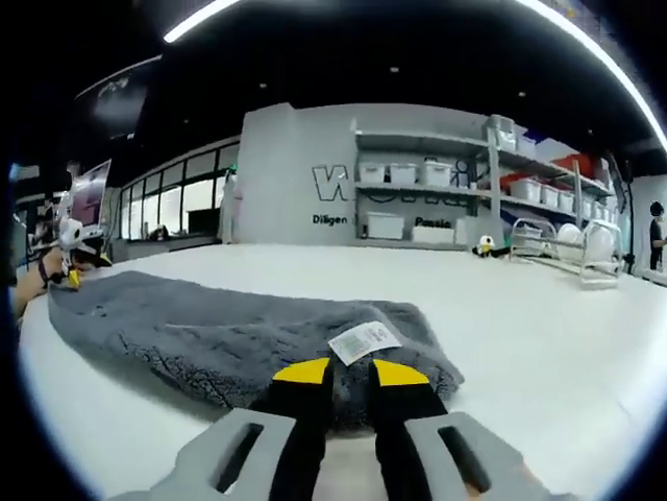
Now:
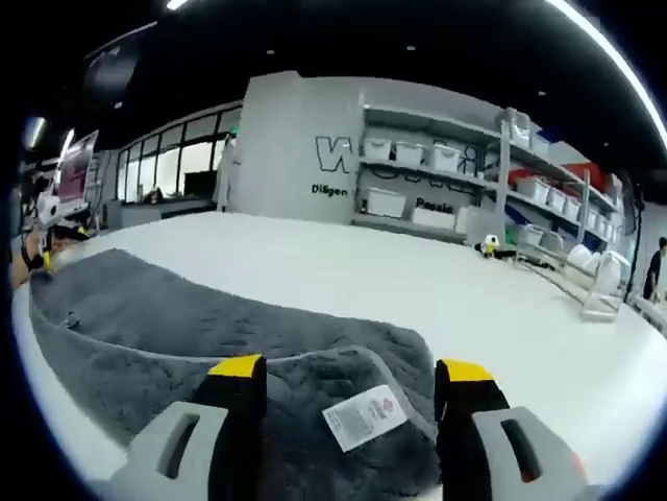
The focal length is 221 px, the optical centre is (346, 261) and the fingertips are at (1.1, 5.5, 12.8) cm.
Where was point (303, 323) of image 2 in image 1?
[312, 305]
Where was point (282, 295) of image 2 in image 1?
[293, 294]
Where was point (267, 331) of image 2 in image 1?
[281, 311]
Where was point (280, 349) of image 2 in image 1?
[294, 319]
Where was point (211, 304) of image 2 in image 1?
[229, 299]
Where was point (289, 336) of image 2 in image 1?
[300, 313]
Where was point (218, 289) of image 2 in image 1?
[232, 290]
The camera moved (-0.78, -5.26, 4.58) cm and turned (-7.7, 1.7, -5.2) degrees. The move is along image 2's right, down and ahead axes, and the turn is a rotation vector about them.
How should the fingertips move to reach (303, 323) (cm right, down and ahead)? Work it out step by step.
In image 1: (312, 305)
Lens distortion: small
Without the rotation = (312, 305) rotated by (7.7, -1.7, 5.2) degrees = (303, 271)
Disparity in y = 271 - 323 = -52 px
Pixels from centre = 271 - 261 = 10 px
Depth = (focal length × move down - pixels from centre × move ahead) / disparity = (221 × (-5.26) - 10 × 4.58) / (-52) = (-1162.46 - 45.8) / (-52) = -1208.26 / (-52) = 23.2 cm
Right of the camera ≈ -4.7 cm
Down from the camera ≈ 6.8 cm
From the fingertips = (right, down, depth) - fingertips = (-4.7, 6.8, 23.2) - (1.1, 5.5, 12.8) = (-5.8, 1.3, 10.4) cm
Would the fingertips close on that exact spot? no
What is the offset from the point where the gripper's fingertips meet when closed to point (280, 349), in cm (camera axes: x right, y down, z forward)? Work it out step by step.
In image 1: (294, 319)
Lens distortion: small
Without the rotation = (294, 319) rotated by (7.7, -1.7, 5.2) degrees = (285, 283)
Disparity in y = 283 - 349 = -66 px
Pixels from centre = 283 - 261 = 22 px
Depth = (focal length × move down - pixels from centre × move ahead) / disparity = (221 × (-5.26) - 22 × 4.58) / (-66) = (-1162.46 - 100.76) / (-66) = -1263.22 / (-66) = 19.1 cm
Right of the camera ≈ -6.2 cm
Down from the camera ≈ 8.3 cm
From the fingertips = (right, down, depth) - fingertips = (-6.2, 8.3, 19.1) - (1.1, 5.5, 12.8) = (-7.3, 2.8, 6.3) cm
Would the fingertips close on that exact spot? no
